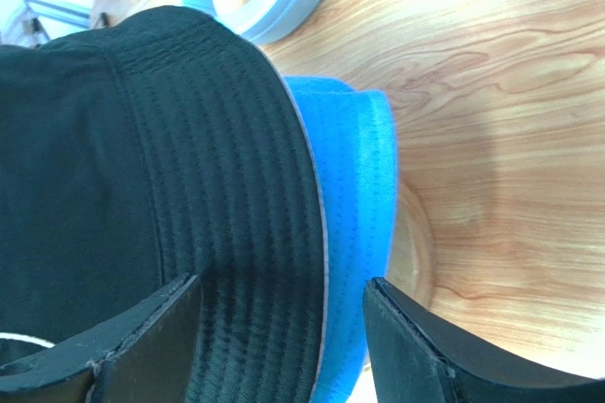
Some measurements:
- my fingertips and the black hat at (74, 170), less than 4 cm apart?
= No.
